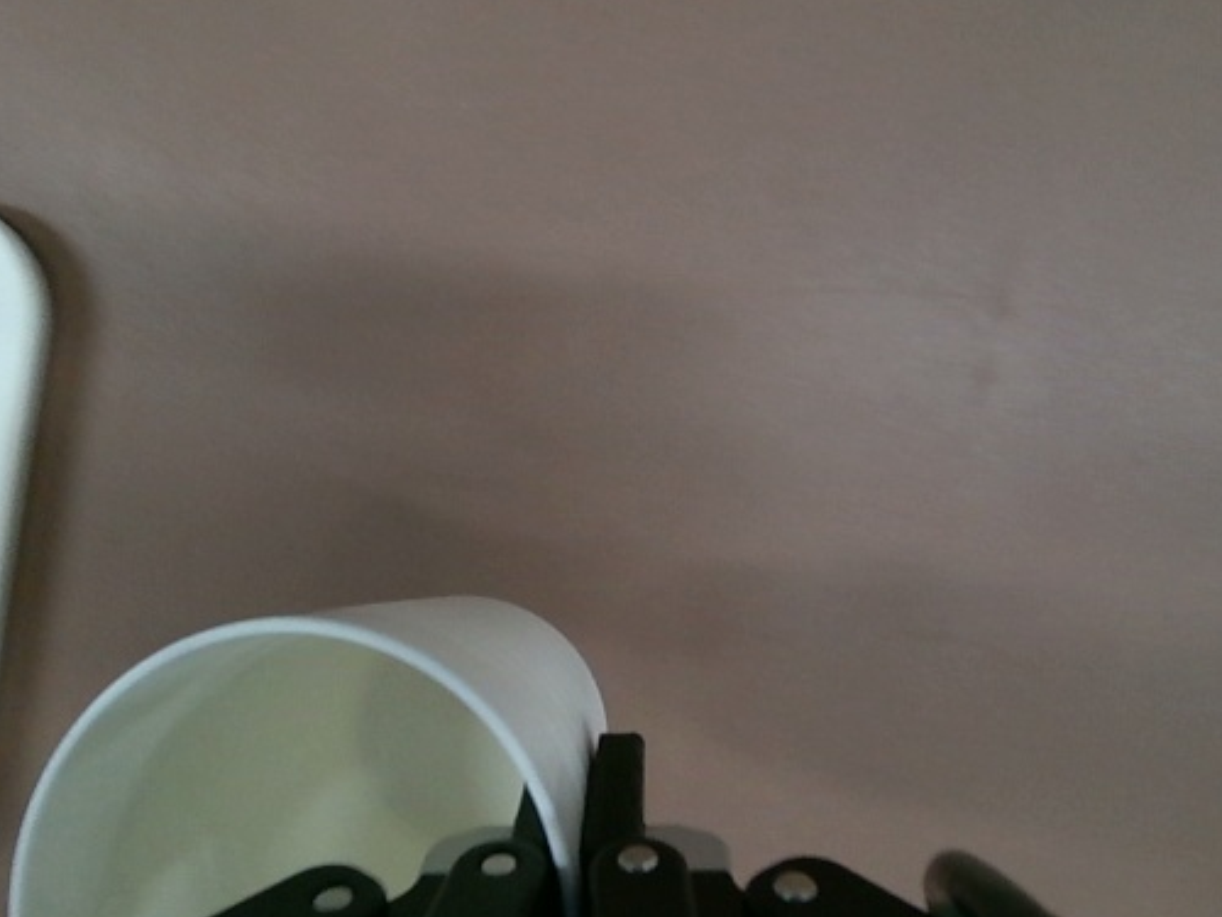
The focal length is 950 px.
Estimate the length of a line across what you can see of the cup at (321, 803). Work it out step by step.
Physical size ≈ 8.2 cm
Edges: (30, 803), (582, 803)
Size in the image = 582 − 30 = 552 px
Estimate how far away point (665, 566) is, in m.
0.289
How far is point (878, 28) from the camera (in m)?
0.270
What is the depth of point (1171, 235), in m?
0.275
